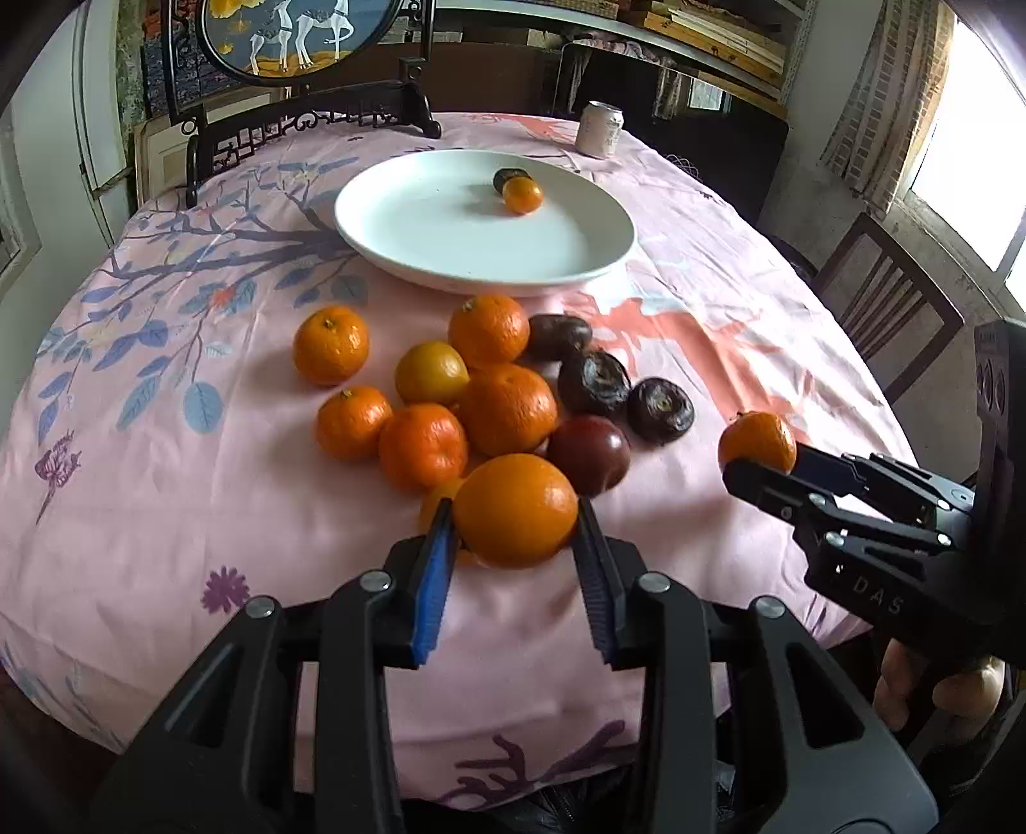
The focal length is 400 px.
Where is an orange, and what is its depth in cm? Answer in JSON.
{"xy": [515, 510], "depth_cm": 10.0}
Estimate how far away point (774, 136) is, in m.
1.02
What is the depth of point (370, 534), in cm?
16.1
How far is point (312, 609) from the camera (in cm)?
6.9
